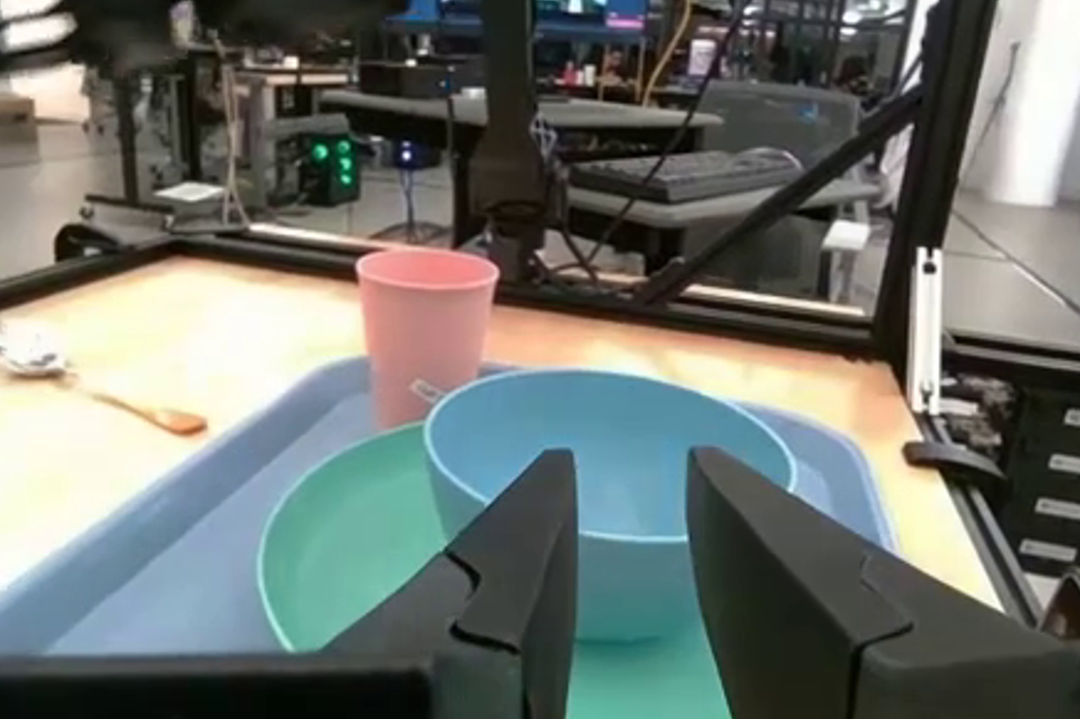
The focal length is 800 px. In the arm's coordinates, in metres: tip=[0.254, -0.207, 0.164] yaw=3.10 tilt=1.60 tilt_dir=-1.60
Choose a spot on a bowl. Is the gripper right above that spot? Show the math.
Bowl: at (604, 463)
Spot straight below the gripper: below the picture
Error right in the picture ≈ 0.031 m
Error up in the picture ≈ 0.247 m
Picture right, in the arm's axes = (cos(yaw), sin(yaw)) = (cos(3.10), sin(3.10)) = (-0.999, 0.042)
Picture up, in the arm's axes = (-sin(yaw), cos(yaw)) = (-0.042, -0.999)
Move = error right · picture right + error up · picture up = 0.031 · (-0.999, 0.042) + 0.247 · (-0.042, -0.999) = (-0.041, -0.245) m
Target = tip + move = (0.254, -0.207) + (-0.041, -0.245) = (0.213, -0.452) m
Length of the move = √((-0.041)² + (-0.245)²) = 0.248 m
Lined up (within 0.02 m)? 0.248 ≥ 0.02, so no
